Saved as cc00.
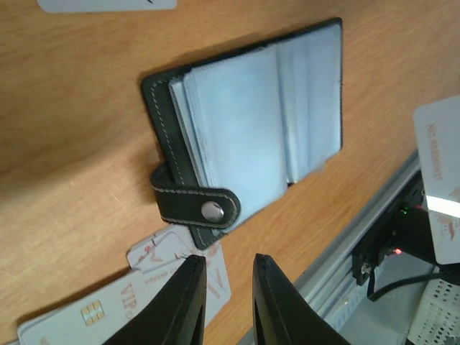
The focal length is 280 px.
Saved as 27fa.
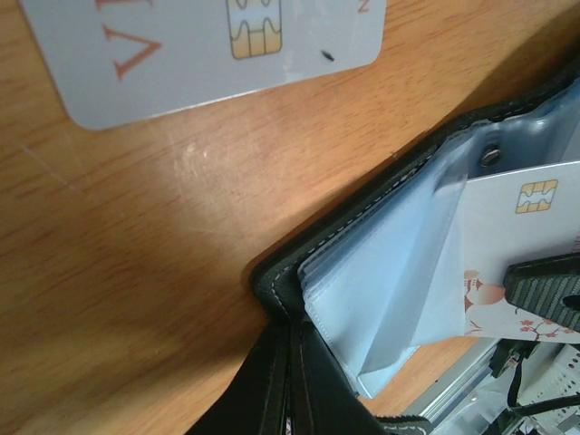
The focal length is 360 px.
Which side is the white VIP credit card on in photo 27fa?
left
